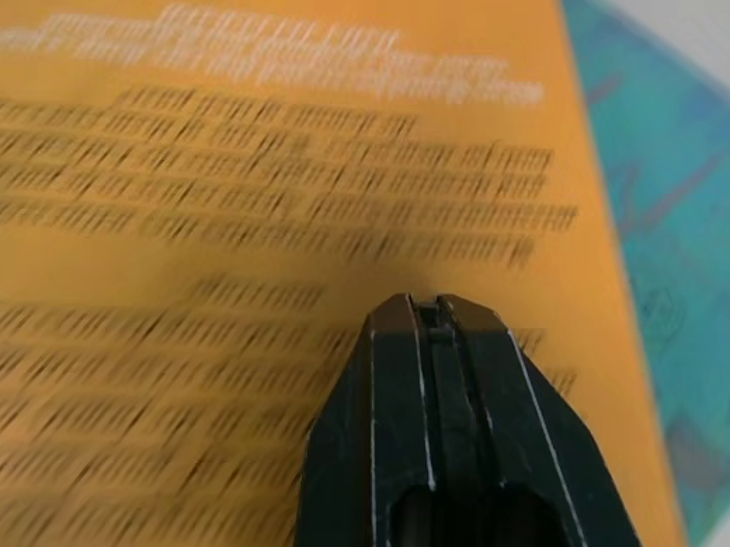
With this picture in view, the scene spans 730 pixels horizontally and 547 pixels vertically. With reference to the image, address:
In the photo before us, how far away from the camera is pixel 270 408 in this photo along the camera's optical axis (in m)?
0.089

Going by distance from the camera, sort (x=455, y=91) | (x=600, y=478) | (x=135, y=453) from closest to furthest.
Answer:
(x=600, y=478) → (x=135, y=453) → (x=455, y=91)

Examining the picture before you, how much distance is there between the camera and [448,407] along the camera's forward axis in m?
0.066

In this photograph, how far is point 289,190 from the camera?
10.8 cm

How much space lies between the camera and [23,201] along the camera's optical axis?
102 mm

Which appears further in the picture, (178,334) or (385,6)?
(385,6)

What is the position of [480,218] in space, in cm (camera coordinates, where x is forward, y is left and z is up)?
(10.9, -2.3, 1.1)

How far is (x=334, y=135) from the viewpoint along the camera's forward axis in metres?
0.114

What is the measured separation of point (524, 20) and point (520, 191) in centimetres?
5.2

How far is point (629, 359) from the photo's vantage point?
9.9 centimetres

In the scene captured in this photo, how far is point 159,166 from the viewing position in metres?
0.107

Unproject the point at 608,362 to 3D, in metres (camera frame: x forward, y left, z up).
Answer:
(0.098, -0.043, -0.016)

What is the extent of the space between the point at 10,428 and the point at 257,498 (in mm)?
40

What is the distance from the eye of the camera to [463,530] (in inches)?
2.44

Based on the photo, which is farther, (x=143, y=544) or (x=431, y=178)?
(x=431, y=178)

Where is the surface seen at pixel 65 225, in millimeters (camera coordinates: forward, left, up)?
(101, 55, 9)

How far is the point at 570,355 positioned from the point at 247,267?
0.060 metres

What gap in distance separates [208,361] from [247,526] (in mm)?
27

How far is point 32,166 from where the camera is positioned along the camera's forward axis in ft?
0.346

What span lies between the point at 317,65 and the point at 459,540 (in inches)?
3.90

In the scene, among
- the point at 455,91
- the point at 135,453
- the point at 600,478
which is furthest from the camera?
the point at 455,91

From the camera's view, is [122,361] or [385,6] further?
[385,6]

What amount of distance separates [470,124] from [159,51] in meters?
0.070
